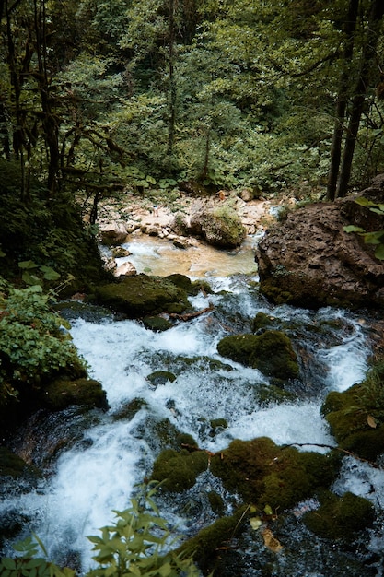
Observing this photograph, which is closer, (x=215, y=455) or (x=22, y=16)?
(x=215, y=455)

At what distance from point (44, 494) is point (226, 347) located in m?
3.19

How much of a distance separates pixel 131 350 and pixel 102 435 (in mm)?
1802

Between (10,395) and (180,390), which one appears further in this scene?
(180,390)

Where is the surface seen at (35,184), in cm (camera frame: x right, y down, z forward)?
(-285, -189, 667)

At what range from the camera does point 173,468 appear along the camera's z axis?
3.33 meters

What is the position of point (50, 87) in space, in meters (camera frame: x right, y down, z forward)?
(-2.34, -3.31, 6.04)

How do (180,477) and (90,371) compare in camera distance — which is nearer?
(180,477)

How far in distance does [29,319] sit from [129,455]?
1.70 metres

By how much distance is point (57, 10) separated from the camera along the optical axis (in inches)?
321

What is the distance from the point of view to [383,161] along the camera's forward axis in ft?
27.5

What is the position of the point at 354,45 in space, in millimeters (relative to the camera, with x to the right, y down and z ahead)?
(2987, -4446, 6715)

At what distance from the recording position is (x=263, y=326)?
6.39 metres

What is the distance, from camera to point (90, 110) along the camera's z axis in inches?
446

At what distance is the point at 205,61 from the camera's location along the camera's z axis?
43.9ft

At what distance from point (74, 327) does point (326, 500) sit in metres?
3.94

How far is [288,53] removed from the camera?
8.57m

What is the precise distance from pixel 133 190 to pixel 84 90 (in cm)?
775

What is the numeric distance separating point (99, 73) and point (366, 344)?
13.1 meters

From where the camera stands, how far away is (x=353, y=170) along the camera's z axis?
9000 mm

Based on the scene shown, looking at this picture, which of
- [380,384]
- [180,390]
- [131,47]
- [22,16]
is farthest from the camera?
[131,47]

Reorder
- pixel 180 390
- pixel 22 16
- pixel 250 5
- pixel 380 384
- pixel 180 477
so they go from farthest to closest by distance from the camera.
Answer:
pixel 250 5
pixel 22 16
pixel 180 390
pixel 380 384
pixel 180 477

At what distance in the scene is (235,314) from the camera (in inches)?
278
